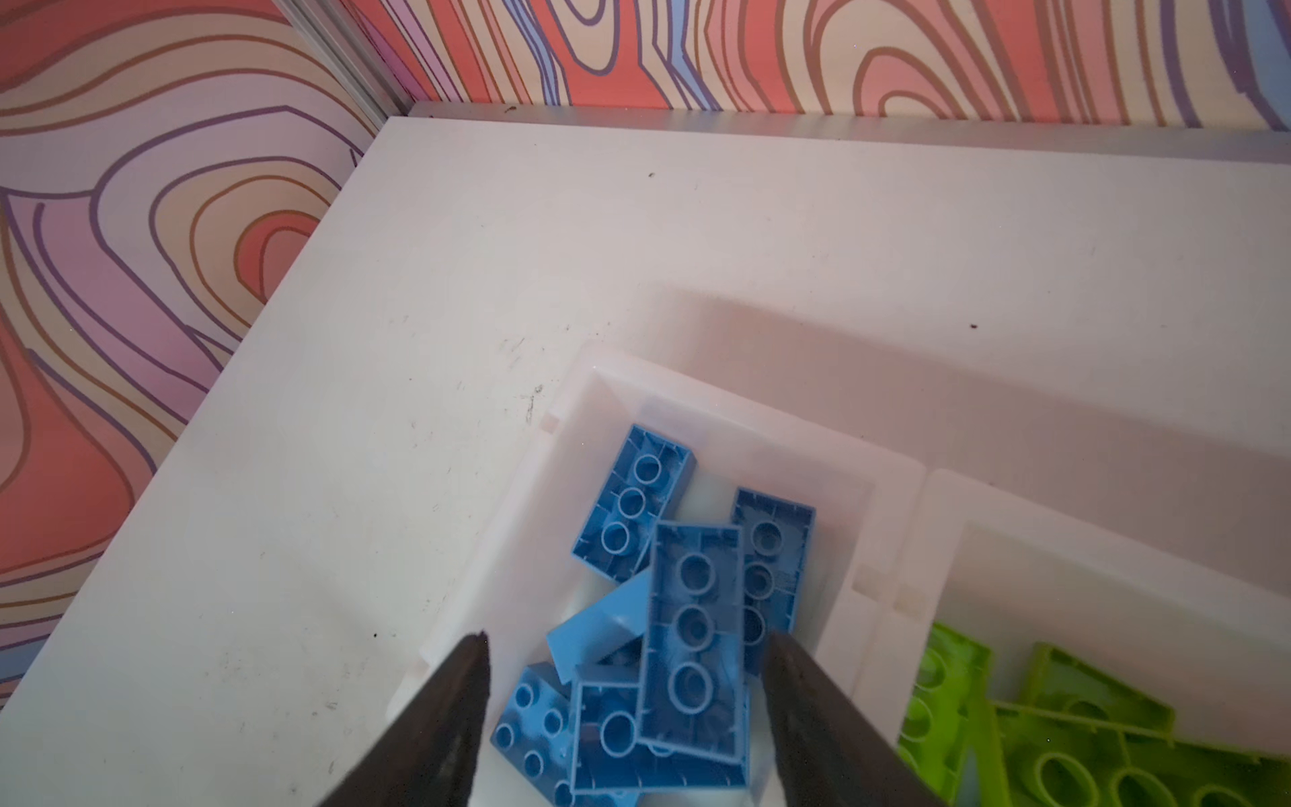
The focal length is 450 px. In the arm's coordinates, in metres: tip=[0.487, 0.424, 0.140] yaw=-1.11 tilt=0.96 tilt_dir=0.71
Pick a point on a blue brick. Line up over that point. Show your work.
Blue brick: pixel (694, 629)
Going straight down, the gripper lands at: (679, 649)
Offset right in the picture: about 0.005 m
Offset up in the picture: about 0.005 m
Picture right, in the arm's axes = (cos(yaw), sin(yaw)) = (cos(-1.11), sin(-1.11)) = (0.445, -0.896)
Picture up, in the arm's axes = (-sin(yaw), cos(yaw)) = (0.896, 0.445)
Move = offset right * picture right + offset up * picture up = 0.005 * (0.445, -0.896) + 0.005 * (0.896, 0.445) = (0.007, -0.002) m
New position = tip + move = (0.487, 0.424) + (0.007, -0.002) = (0.494, 0.422) m
Length of the move = sqrt(0.007^2 + (-0.002)^2) = 0.007 m
Lined up already (within 0.02 m)? 0.007 < 0.02, so yes
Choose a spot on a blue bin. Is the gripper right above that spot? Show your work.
Blue bin: pixel (607, 391)
Going straight down, the gripper lands at: (679, 649)
Offset right in the picture: about -0.023 m
Offset up in the picture: about 0.088 m
Picture right, in the arm's axes = (cos(yaw), sin(yaw)) = (cos(-1.11), sin(-1.11)) = (0.445, -0.896)
Picture up, in the arm's axes = (-sin(yaw), cos(yaw)) = (0.896, 0.445)
Move = offset right * picture right + offset up * picture up = -0.023 * (0.445, -0.896) + 0.088 * (0.896, 0.445) = (0.069, 0.060) m
New position = tip + move = (0.487, 0.424) + (0.069, 0.060) = (0.556, 0.484) m
Length of the move = sqrt(0.069^2 + 0.060^2) = 0.091 m
Lined up (within 0.02 m)? 0.091 >= 0.02, so no
